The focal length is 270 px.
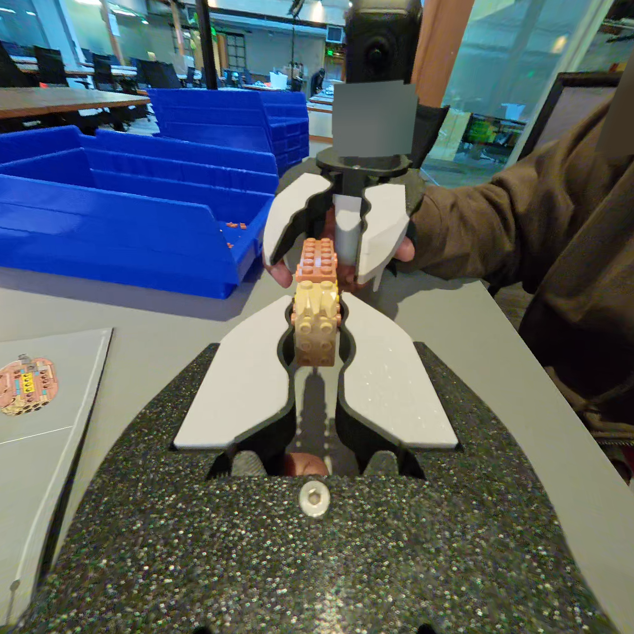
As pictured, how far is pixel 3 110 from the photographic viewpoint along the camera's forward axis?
1.30 metres

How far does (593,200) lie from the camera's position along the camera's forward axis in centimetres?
27.1

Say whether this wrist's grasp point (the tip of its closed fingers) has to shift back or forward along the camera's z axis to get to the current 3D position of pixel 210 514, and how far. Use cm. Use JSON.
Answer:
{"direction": "back", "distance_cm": 9.7}

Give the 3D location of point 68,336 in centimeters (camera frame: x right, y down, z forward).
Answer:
(-20.8, 1.6, 22.2)

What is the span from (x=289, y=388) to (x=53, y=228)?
0.959 ft

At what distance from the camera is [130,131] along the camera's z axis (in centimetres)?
330.0

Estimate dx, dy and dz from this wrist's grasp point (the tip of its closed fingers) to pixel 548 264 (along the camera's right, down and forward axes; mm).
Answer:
(288, -56, 186)

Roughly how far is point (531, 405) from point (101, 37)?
8.02 m

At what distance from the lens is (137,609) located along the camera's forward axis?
0.04 m

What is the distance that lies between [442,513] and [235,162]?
0.43m

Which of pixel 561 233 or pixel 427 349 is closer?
pixel 427 349

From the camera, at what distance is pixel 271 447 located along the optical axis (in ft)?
0.24

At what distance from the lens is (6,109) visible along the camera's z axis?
1.32 metres

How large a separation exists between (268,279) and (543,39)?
5121 millimetres

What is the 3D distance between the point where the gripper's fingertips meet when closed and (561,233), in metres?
0.33

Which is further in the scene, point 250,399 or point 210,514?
point 250,399

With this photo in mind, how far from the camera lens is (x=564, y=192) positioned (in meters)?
0.29

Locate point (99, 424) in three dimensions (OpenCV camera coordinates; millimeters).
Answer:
(-142, 70, 173)

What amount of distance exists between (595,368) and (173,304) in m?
0.42

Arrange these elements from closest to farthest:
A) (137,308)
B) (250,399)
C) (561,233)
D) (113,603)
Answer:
1. (113,603)
2. (250,399)
3. (137,308)
4. (561,233)

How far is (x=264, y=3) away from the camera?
4.98 metres

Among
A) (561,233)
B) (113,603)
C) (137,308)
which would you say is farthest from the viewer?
(561,233)

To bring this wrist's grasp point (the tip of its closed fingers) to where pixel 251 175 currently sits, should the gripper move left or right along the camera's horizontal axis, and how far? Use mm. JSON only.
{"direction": "left", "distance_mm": 90}

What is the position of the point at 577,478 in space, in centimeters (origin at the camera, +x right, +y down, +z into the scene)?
(17.4, 10.9, 17.8)

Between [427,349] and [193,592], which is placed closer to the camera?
[193,592]

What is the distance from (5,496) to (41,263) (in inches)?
9.20

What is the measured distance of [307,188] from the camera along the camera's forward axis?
0.598ft
